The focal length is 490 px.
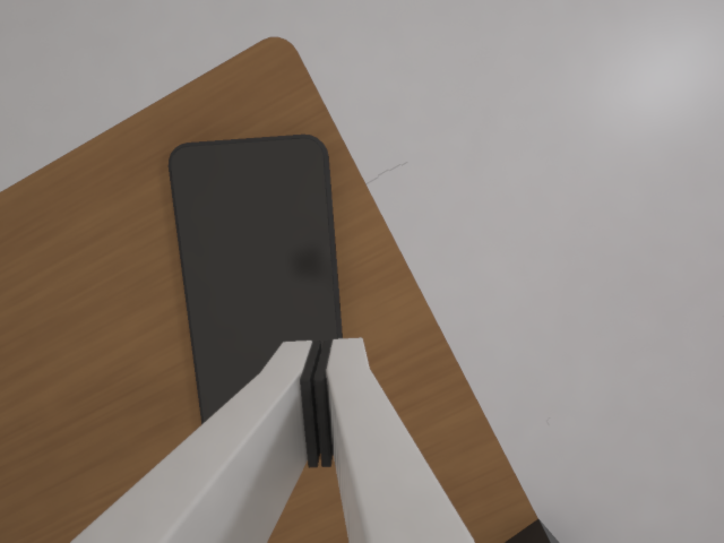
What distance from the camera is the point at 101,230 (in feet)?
0.735

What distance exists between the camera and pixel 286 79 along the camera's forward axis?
21.1 cm

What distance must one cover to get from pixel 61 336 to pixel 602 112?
26.7 centimetres

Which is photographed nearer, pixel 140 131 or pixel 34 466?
pixel 140 131

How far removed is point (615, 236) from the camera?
8.61 inches

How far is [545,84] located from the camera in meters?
0.209

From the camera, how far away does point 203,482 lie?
0.250 ft

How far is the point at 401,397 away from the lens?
0.767ft

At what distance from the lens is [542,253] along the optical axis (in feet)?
0.725

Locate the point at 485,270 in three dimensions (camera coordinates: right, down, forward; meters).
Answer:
(0.057, 0.000, 0.223)

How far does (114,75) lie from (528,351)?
0.733ft

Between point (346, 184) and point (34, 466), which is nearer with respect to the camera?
point (346, 184)

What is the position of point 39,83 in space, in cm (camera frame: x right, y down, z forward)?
(-14.2, -8.3, 21.4)

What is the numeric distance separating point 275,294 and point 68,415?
0.405 ft

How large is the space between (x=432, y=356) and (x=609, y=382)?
0.084 metres

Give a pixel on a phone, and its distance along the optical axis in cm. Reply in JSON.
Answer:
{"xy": [253, 255], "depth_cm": 21.6}

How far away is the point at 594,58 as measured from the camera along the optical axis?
0.677 feet
